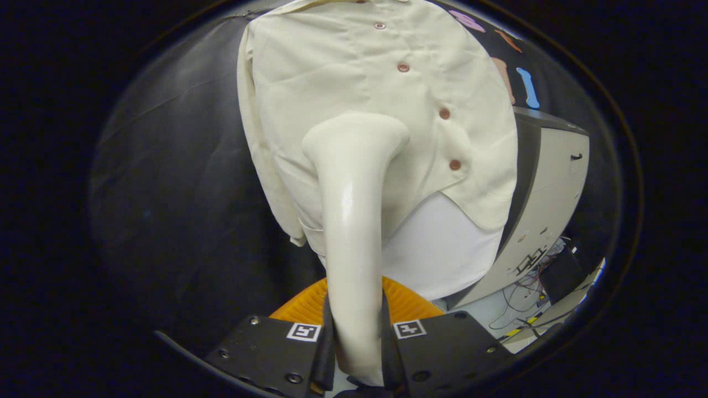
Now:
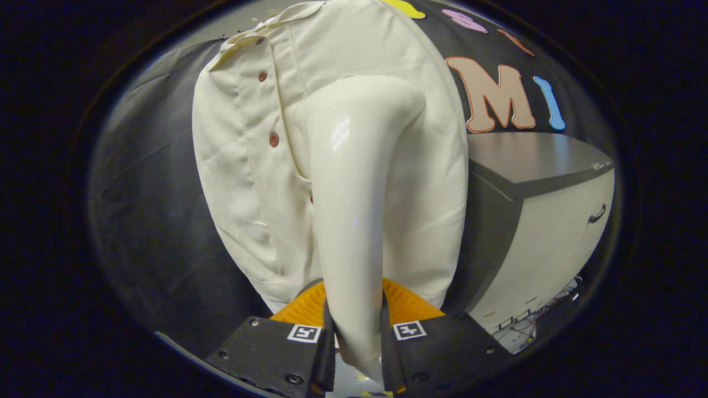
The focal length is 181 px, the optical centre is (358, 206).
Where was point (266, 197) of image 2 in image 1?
[389, 112]
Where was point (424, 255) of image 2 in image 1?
[504, 164]
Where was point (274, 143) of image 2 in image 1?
[405, 69]
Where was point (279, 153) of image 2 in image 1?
[411, 77]
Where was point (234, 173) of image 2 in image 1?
[340, 88]
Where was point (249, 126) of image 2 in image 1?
[369, 51]
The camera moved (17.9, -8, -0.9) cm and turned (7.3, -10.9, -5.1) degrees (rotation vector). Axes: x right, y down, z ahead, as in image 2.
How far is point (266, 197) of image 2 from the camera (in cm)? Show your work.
In image 1: (389, 112)
Lens distortion: too large to triangulate
Depth ≈ 18.4 cm
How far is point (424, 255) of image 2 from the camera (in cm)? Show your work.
In image 1: (504, 164)
Lens distortion: too large to triangulate
Depth ≈ 16.0 cm
